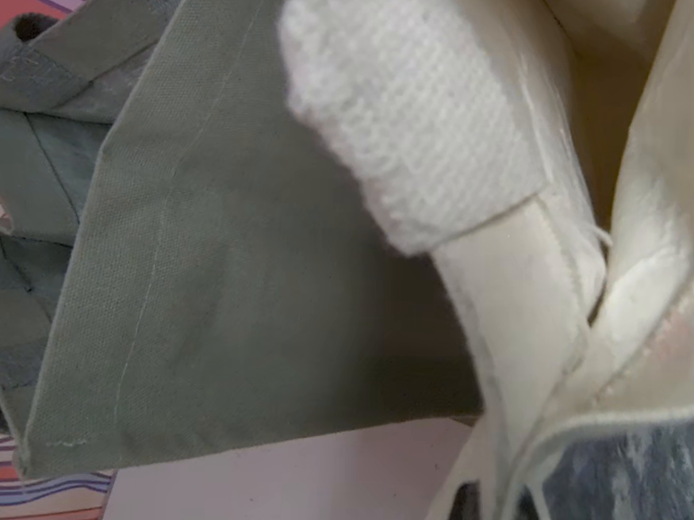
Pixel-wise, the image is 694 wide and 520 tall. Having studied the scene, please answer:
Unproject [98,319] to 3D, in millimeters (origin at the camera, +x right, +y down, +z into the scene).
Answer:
(-80, 18, 213)

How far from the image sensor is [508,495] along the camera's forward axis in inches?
3.05

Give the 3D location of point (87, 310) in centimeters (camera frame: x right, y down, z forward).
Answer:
(-8.3, 1.5, 21.2)

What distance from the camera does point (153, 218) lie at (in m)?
0.228

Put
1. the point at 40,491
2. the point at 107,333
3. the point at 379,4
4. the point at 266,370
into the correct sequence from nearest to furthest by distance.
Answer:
the point at 379,4
the point at 107,333
the point at 266,370
the point at 40,491

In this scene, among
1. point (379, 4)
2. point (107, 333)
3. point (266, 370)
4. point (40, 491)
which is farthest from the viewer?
point (40, 491)

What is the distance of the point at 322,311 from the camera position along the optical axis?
0.916ft

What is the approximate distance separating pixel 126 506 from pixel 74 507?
74 mm

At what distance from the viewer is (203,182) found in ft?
0.780

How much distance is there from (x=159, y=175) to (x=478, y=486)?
0.182 m

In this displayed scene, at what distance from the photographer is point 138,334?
222 millimetres

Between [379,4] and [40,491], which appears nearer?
[379,4]

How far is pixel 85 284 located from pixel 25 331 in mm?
103

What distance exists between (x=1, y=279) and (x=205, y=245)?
16.7 cm

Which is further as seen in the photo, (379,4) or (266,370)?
(266,370)

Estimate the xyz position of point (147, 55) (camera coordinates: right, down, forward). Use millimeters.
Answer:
(-95, -98, 295)

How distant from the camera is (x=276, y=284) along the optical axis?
263 mm

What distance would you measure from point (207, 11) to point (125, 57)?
0.348 ft

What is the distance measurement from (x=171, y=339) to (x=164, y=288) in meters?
0.019

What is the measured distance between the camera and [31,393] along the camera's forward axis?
0.240 m

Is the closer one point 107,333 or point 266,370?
point 107,333

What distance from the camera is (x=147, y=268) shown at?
22.5 centimetres

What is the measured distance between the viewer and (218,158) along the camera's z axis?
0.782 feet
